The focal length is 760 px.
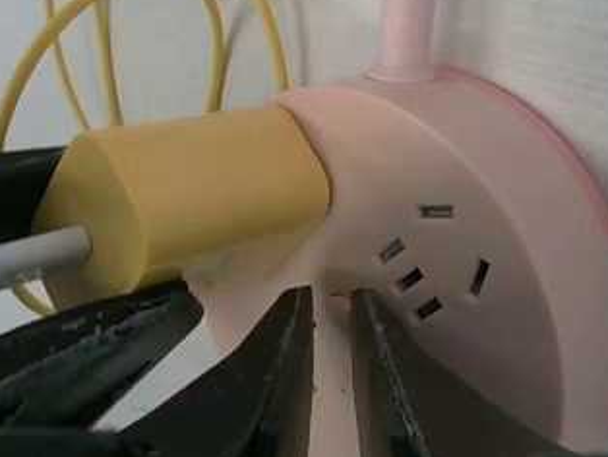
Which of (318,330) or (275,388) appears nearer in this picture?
(275,388)

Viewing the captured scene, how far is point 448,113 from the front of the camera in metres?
0.133

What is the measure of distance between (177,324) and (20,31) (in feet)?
0.640

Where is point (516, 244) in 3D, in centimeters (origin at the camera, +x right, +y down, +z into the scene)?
(3.4, 0.3, 12.0)

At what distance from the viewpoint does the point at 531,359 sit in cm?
12.3

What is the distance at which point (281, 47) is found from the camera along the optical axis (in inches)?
7.35

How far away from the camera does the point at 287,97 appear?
0.492 feet

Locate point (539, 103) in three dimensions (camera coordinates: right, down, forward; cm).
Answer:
(4.4, -2.4, 14.1)

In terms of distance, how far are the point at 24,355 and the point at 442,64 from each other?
0.314ft

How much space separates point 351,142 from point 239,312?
0.059m

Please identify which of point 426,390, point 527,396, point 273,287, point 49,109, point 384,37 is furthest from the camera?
point 49,109

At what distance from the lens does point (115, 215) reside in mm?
125

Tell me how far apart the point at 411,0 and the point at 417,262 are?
0.159 feet

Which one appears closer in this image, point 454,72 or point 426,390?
point 426,390

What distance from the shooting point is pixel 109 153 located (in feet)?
0.404

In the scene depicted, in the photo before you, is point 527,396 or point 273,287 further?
point 273,287

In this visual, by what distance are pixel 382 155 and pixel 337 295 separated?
31 mm

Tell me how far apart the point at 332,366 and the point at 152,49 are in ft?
0.386

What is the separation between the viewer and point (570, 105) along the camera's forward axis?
13.7cm

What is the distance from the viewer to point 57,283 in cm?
14.4

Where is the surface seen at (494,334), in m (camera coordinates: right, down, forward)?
(0.032, 0.018, 0.127)

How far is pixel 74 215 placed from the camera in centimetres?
13.4

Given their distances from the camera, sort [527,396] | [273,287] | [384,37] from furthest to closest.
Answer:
[273,287]
[384,37]
[527,396]
